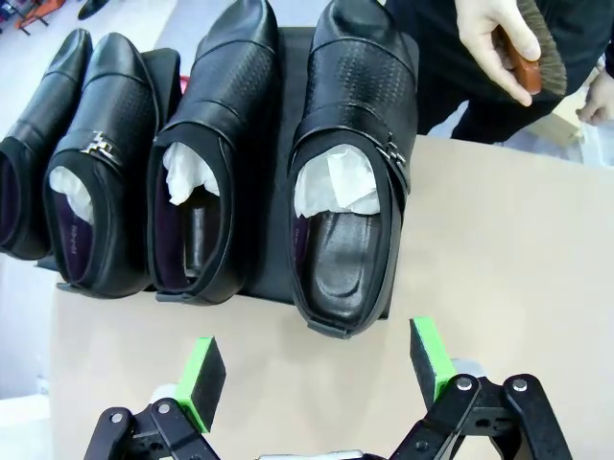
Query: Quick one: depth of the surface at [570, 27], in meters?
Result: Roughly 0.285 m.
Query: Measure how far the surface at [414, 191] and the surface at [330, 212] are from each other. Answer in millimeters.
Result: Roughly 168 mm.
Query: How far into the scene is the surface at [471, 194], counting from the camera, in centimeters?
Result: Roughly 35.3 cm.
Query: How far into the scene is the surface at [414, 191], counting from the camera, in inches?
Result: Roughly 14.4 in.
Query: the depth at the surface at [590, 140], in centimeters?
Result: Roughly 112.9 cm.
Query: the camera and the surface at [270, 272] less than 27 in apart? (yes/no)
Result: Yes.
